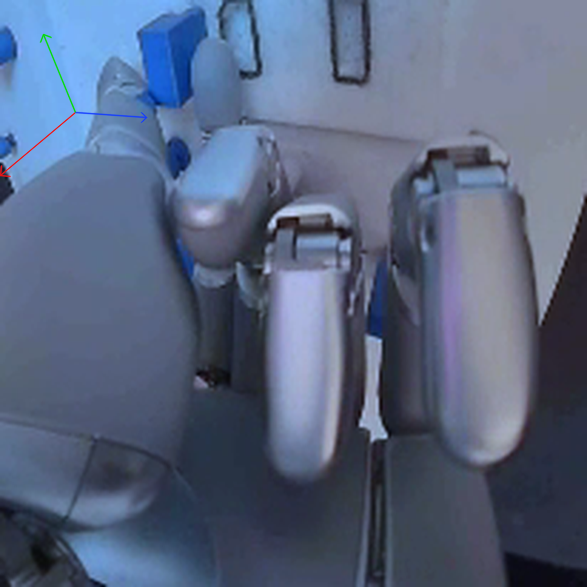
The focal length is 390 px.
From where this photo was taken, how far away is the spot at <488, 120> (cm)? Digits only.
10.7

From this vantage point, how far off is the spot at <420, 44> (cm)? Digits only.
10.0

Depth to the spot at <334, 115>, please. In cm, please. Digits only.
12.4

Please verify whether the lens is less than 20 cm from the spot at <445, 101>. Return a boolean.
True

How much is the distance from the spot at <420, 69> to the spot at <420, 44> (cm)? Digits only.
0.6

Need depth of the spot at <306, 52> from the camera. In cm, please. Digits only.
11.3

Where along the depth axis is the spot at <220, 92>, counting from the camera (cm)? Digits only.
11.9

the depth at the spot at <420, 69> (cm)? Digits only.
10.5

